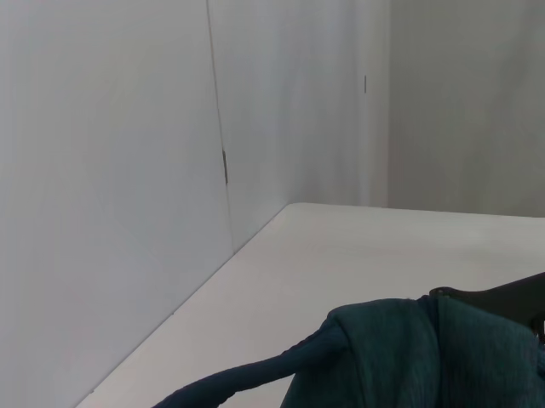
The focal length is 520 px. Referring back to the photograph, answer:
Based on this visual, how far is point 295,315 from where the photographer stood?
0.573 m

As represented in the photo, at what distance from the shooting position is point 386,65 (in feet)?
4.890

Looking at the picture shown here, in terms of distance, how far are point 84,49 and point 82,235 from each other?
0.148 m

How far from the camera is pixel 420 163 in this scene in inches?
63.39

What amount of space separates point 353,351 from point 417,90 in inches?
57.29

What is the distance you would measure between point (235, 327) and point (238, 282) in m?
0.095

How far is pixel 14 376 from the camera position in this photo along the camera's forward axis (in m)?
0.377

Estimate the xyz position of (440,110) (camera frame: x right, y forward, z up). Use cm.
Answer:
(50.7, 152.7, 28.3)

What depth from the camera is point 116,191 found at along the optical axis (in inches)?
18.13

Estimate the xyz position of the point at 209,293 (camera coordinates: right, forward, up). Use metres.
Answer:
(-0.069, 0.615, -0.104)

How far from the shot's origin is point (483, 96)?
1461mm

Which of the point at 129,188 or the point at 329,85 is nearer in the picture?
the point at 129,188

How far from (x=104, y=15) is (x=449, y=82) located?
1.261 meters

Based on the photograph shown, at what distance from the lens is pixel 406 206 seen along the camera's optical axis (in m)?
1.682

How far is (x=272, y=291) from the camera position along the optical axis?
62.3 centimetres

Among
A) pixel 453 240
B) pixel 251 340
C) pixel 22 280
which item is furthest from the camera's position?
pixel 453 240

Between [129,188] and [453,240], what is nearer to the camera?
[129,188]

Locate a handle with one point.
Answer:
(247, 377)
